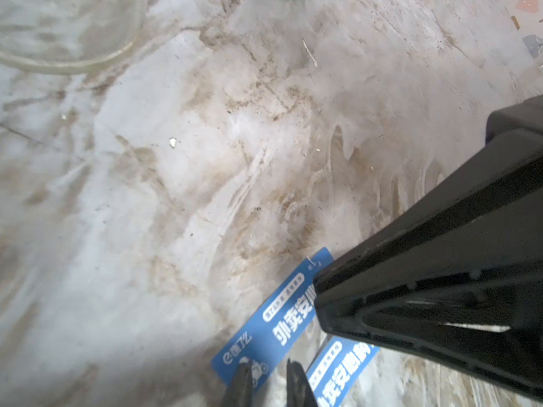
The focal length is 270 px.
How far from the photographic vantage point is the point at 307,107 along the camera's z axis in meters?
0.16

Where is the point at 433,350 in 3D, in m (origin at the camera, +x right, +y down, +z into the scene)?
(0.051, 0.044, 0.084)

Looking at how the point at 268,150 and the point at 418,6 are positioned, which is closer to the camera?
the point at 268,150

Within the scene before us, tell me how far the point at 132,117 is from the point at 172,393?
9.3cm

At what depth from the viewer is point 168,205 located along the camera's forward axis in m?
0.10

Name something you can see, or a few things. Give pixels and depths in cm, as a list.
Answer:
- blue label (276, 326): 10.5 cm

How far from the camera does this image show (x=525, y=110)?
9.5cm

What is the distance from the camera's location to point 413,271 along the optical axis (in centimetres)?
7.2

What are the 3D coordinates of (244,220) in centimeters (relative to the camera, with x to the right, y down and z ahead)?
(-1.1, 0.7, 11.5)

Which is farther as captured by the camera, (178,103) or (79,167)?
(178,103)

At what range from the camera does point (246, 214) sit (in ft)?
0.38

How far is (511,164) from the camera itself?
0.258 ft

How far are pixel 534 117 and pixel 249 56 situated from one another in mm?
122

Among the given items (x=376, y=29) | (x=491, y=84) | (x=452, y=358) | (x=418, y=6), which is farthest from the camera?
(x=491, y=84)

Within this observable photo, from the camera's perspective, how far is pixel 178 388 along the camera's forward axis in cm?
8.4

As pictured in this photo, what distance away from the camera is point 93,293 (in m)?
0.08

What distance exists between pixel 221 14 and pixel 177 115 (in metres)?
0.07

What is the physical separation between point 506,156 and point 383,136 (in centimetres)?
10.4
